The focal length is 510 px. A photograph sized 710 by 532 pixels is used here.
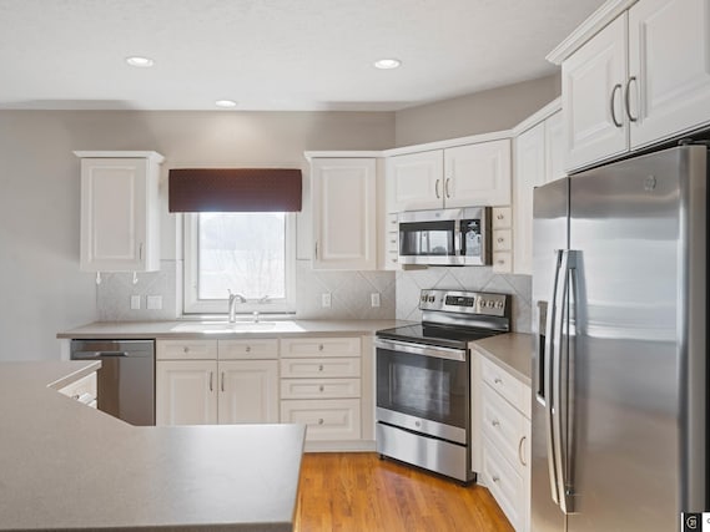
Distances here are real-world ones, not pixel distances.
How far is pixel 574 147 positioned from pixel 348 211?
202cm

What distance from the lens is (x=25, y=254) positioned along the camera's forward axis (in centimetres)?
389

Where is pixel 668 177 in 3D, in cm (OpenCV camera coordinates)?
(74, -21, 119)

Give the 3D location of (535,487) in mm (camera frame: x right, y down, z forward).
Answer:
(690, 847, 1930)

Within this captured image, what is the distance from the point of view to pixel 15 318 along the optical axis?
3.89 metres

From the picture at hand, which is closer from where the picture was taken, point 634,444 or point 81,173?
point 634,444

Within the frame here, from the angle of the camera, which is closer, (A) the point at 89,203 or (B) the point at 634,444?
(B) the point at 634,444

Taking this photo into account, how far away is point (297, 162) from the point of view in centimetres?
401

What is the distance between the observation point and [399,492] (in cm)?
294

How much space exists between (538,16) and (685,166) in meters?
1.61

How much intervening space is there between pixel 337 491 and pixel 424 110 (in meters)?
2.73

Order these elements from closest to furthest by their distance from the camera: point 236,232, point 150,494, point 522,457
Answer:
1. point 150,494
2. point 522,457
3. point 236,232

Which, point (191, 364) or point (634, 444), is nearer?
point (634, 444)

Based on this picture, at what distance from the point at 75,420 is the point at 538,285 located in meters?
1.58

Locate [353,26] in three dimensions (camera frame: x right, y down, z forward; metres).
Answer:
(-0.01, -1.20, 2.53)

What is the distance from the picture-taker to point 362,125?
4.01m

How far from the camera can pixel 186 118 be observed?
397cm

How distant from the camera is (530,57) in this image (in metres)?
2.93

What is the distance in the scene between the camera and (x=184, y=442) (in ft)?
4.26

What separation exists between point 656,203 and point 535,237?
0.69 m

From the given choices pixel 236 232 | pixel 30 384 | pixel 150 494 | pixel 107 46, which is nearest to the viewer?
pixel 150 494

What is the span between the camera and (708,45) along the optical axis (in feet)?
3.93

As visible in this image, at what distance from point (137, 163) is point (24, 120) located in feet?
3.50
